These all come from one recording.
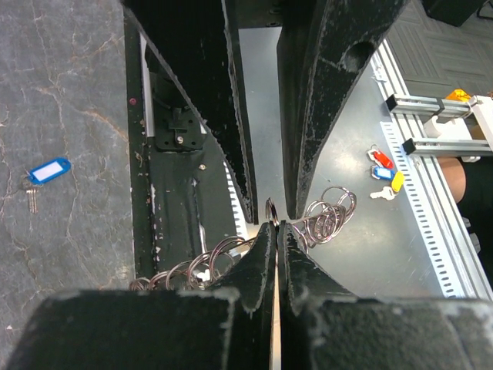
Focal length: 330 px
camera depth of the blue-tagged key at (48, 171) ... 18 in
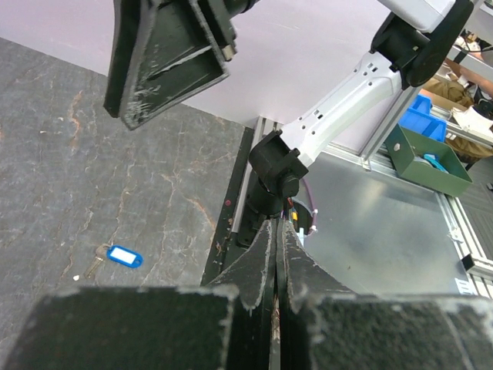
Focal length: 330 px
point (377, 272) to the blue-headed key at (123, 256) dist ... 17 in
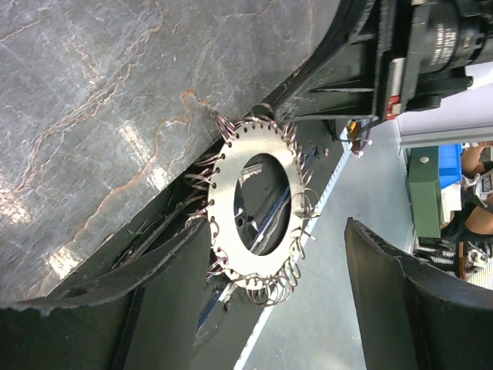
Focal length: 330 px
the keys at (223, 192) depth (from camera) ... 10 in
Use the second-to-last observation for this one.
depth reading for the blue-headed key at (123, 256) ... 19 in
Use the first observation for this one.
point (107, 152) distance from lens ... 19 in
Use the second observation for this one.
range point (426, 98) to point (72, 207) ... 40 in
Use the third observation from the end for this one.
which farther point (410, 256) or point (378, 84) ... Point (378, 84)
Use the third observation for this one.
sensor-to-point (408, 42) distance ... 8 in
